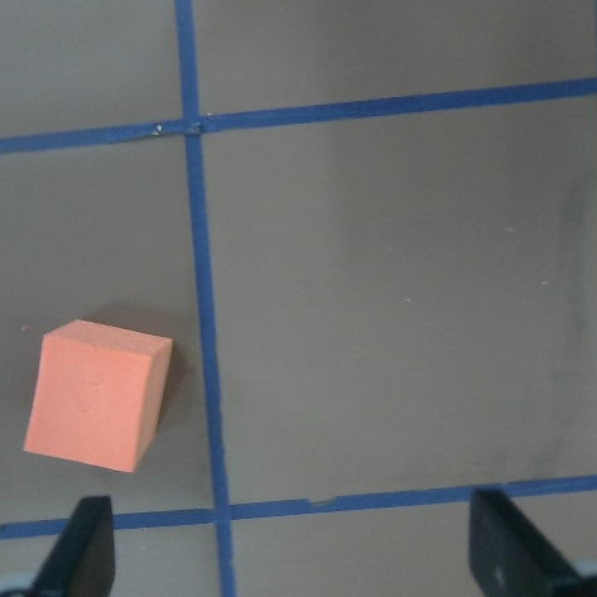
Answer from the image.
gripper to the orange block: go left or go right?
left
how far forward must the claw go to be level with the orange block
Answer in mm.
about 139 mm
